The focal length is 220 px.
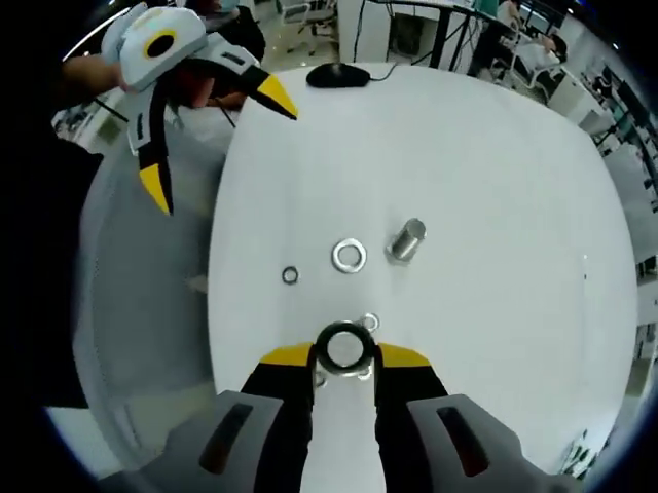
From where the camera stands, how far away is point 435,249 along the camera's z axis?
21.8 centimetres

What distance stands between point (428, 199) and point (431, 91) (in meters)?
0.243

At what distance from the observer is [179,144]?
209 millimetres

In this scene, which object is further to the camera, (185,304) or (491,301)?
(185,304)

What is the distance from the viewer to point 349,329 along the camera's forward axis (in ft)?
0.421

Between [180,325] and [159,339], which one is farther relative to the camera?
[180,325]

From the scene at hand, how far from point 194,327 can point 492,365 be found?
36.0 centimetres

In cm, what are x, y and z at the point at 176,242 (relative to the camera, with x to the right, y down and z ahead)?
(-19.7, -1.1, 21.6)

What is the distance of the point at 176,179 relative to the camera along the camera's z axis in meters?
0.214

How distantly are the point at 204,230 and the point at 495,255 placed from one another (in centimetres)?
37.0

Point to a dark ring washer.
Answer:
(344, 327)

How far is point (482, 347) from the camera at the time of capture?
185 mm

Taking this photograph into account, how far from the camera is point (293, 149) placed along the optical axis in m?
0.264

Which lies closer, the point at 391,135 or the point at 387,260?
the point at 387,260

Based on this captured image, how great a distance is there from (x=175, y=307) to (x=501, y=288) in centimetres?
38.7

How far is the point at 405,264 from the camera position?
216 millimetres

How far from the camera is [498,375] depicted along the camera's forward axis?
17.3 centimetres

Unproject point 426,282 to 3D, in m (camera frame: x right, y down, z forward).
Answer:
(0.092, 0.032, 0.209)
